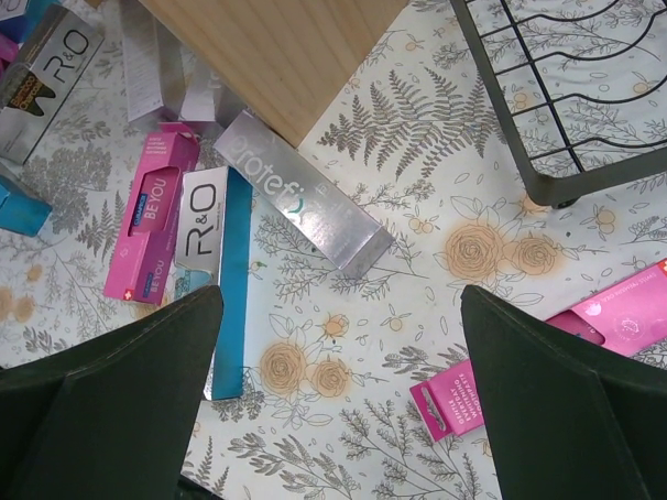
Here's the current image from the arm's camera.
- Would you be wrong to say the silver Protefix box seen at (153, 71) is in neither the centre nor the left of the picture?
(1) no
(2) yes
- (2)
- Is the pink toothpaste box seen at (649, 306) less or more of a hazard to an arm working on the right side of the view than to one on the left?
(1) more
(2) less
- (1)
